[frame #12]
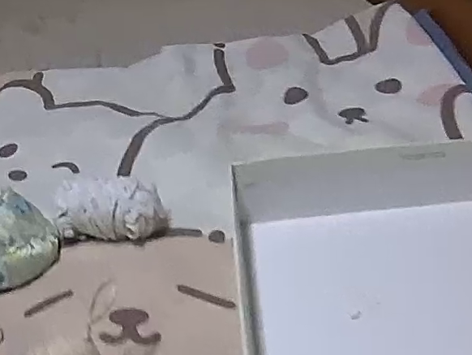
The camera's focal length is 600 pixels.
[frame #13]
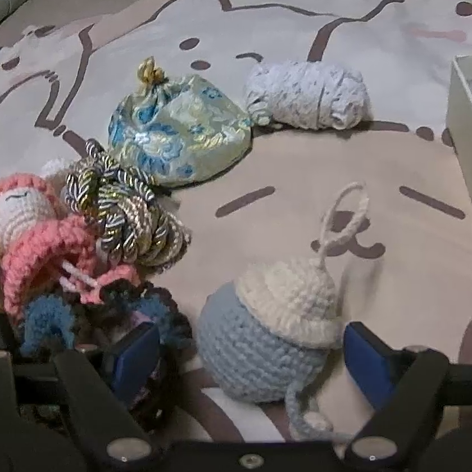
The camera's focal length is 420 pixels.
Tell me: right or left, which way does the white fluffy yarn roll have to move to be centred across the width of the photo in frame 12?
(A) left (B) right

B

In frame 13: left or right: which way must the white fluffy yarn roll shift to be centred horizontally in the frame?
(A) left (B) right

A

